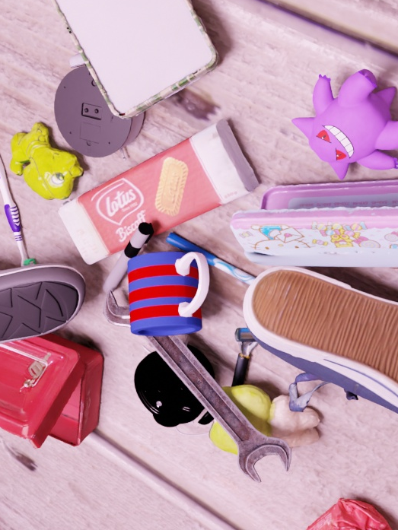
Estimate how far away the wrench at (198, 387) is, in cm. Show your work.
Opposite edges: (107, 293), (264, 457)
True size across the line of sight: about 24.3 cm
Size in pixels = sqrt((264 - 107)^2 + (457 - 293)^2) = 227 px
Focal length: about 700 px
Depth = focal length * true size / size in pixels = 700 * 24.3 / 227 = 74.9 cm
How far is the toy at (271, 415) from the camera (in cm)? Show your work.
Opposite edges: (209, 430), (319, 416)
True size across the line of sight: about 11.9 cm
Size in pixels = sqrt((319 - 209)^2 + (430 - 416)^2) = 111 px
Depth = focal length * true size / size in pixels = 700 * 11.9 / 111 = 75.0 cm
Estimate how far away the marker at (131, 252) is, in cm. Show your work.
Opposite edges: (149, 223), (104, 292)
True size across the line of sight: about 9.1 cm
Size in pixels = sqrt((149 - 104)^2 + (292 - 223)^2) = 82 px
Depth = focal length * true size / size in pixels = 700 * 9.1 / 82 = 77.7 cm
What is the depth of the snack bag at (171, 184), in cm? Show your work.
Opposite edges: (73, 242), (243, 152)
True size across the line of sight: about 20.3 cm
Size in pixels = sqrt((243 - 73)^2 + (242 - 152)^2) = 192 px
Depth = focal length * true size / size in pixels = 700 * 20.3 / 192 = 74.0 cm
